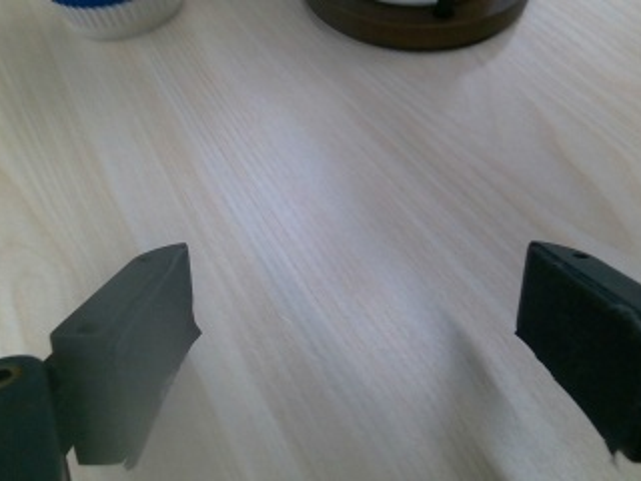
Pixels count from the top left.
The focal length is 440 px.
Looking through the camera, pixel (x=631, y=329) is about 66 mm away.
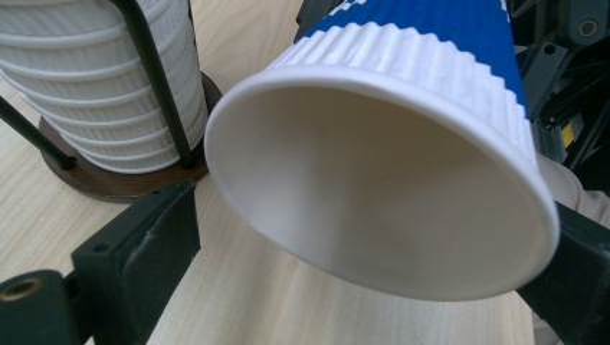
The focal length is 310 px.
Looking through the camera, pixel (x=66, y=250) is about 163 mm away.
